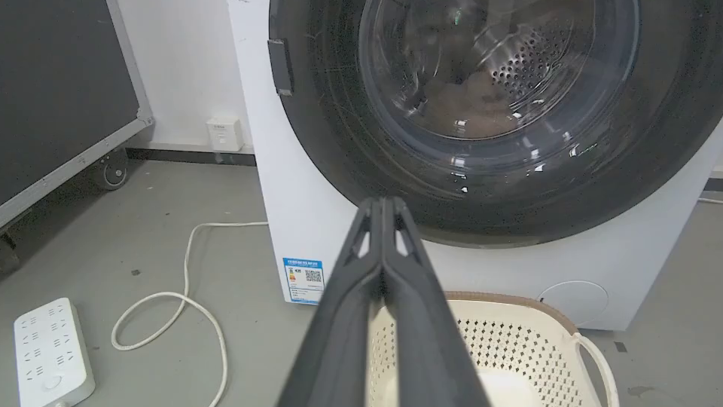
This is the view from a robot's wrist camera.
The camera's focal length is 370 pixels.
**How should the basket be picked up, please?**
Lift it gently by its handles.

**the depth at the door @ column 510, row 51? A rough figure will do. Say it as you would aloud.**
Forty-three centimetres

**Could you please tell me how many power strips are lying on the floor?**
There is one power strip on the floor.

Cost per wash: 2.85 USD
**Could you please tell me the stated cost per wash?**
The stated cost per wash is 2.85 USD.

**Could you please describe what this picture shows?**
A gripper reaches toward a white front-loading washing machine with a cream perforated basket in front of it, while a white power strip and cable lie on the grey floor to the left.

